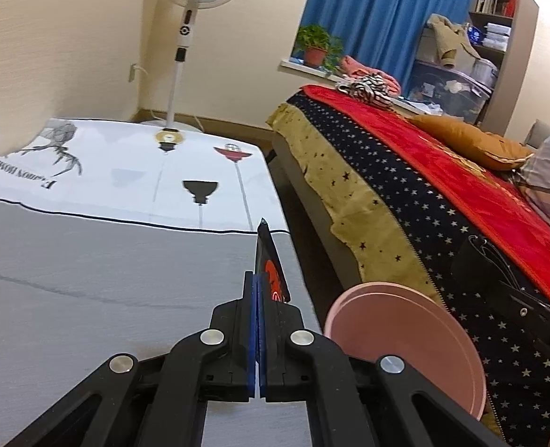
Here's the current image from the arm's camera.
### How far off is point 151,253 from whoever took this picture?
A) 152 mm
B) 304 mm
B

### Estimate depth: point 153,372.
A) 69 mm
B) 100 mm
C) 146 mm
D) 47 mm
A

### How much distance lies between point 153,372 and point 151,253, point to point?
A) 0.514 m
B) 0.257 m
B

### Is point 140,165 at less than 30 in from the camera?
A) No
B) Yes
B

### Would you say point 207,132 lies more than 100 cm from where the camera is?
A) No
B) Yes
B

